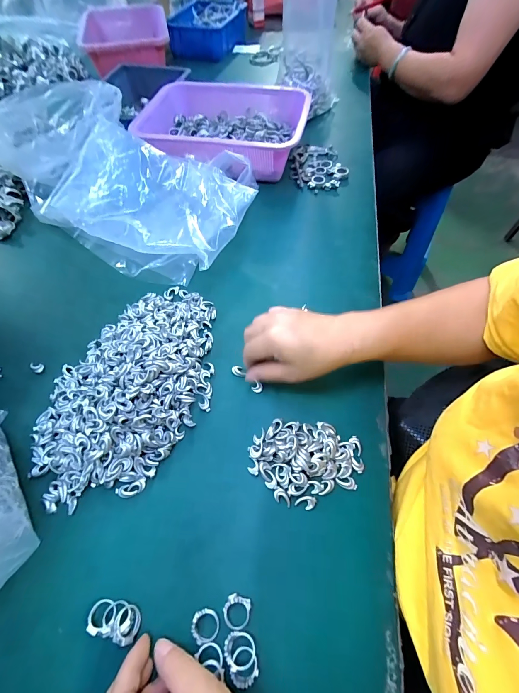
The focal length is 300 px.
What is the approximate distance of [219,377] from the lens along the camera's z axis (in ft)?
1.184

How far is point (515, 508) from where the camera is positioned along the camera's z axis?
0.161m

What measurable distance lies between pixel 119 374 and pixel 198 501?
159 millimetres

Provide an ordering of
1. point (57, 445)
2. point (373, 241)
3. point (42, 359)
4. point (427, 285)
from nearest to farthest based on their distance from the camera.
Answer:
point (57, 445), point (42, 359), point (373, 241), point (427, 285)

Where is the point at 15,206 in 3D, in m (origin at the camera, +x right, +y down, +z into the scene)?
(-0.432, -0.248, 0.525)

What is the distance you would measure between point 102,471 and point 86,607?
0.107 metres

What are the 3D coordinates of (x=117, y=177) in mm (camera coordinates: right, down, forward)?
(-221, -262, 461)

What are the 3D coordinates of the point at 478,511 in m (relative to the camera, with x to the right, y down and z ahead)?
(0.133, 0.100, 0.180)

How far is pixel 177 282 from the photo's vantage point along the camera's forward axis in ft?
1.452

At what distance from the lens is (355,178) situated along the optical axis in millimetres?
549

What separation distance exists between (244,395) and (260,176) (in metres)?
0.420

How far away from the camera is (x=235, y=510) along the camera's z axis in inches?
11.39

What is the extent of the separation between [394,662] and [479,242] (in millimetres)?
1755

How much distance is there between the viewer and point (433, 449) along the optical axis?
23.5 cm

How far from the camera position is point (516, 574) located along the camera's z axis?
154mm

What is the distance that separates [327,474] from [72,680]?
26.2cm

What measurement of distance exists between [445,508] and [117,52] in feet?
3.794

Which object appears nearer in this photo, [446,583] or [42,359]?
[446,583]

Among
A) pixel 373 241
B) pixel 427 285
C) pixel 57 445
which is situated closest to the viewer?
pixel 57 445

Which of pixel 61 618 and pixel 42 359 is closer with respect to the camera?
pixel 61 618

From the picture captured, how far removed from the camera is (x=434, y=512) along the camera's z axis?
21.5 centimetres

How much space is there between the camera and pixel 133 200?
47.0 centimetres
